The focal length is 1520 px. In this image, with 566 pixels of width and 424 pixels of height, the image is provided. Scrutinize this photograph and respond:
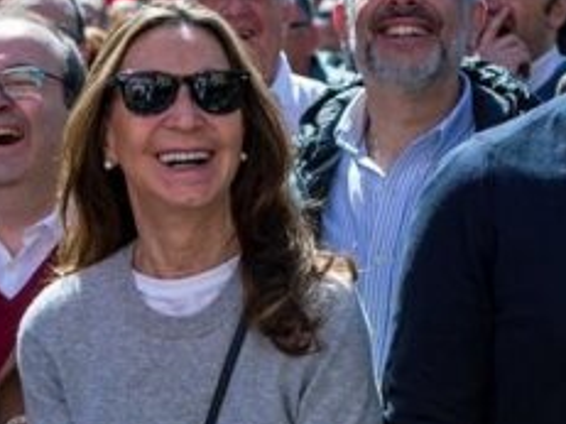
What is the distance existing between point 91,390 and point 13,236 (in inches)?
32.4

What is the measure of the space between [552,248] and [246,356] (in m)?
0.63

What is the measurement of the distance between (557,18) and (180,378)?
3862mm

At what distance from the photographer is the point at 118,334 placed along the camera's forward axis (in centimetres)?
299

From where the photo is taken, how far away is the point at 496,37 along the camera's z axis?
602 centimetres

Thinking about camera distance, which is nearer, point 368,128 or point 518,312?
point 518,312

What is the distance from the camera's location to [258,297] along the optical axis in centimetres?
297

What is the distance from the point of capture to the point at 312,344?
2.93 meters

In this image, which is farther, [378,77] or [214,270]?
[378,77]

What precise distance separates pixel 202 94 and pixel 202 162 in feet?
0.46

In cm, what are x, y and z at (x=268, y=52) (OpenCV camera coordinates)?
(-6, -59, 570)

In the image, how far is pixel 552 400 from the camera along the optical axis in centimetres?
274

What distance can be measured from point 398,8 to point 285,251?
1284mm

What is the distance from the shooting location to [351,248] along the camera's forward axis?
389cm

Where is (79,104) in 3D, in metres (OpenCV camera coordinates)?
(-0.43, -0.23, 3.20)

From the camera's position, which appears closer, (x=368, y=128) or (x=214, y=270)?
(x=214, y=270)

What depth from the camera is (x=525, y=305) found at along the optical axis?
2.74 metres

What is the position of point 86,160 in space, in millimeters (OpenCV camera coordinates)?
(-413, -108, 3202)

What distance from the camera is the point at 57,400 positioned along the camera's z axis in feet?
9.85

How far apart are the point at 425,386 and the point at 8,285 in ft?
3.91

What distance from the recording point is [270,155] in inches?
125
